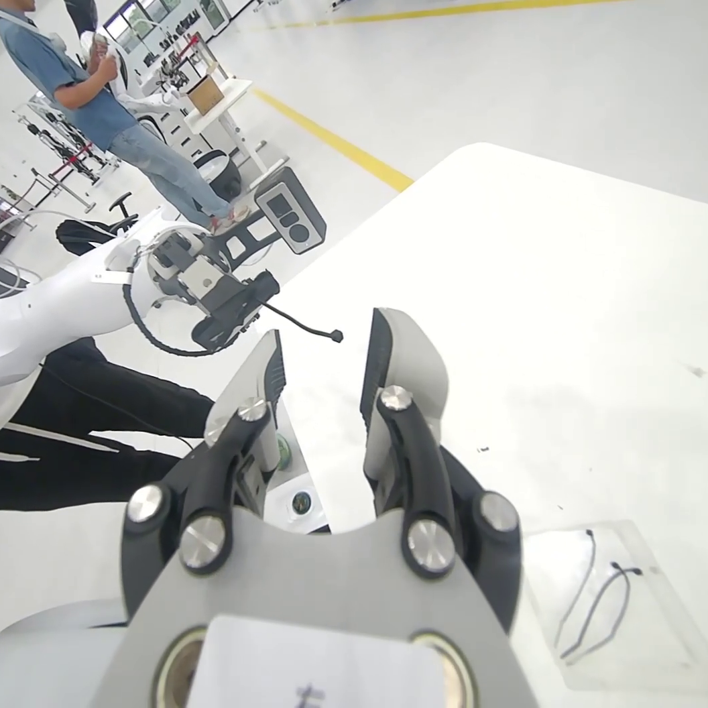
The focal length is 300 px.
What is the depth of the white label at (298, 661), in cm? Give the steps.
Actual span ≈ 3.5 cm
Opposite edges: (200, 661), (440, 661)
Apparent span = 440 − 200 = 240 px
Distance from the camera = focal length × actual span ÷ apparent span = 300 × 3.5 ÷ 240 = 4.4 cm
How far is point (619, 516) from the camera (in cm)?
26.4
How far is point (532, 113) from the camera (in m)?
1.49
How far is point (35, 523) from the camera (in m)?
1.73
